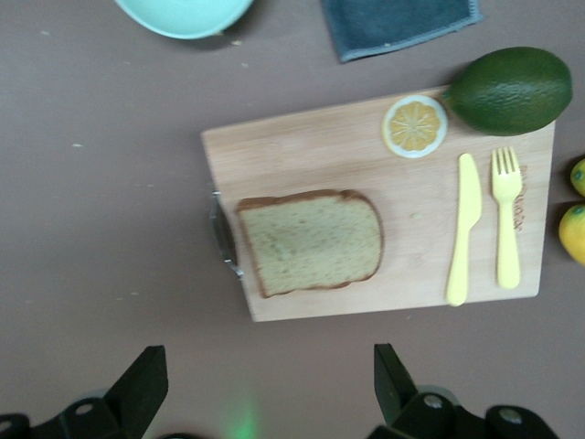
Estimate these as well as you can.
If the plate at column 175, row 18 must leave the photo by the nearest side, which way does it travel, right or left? left
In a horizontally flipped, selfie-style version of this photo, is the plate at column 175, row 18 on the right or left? right
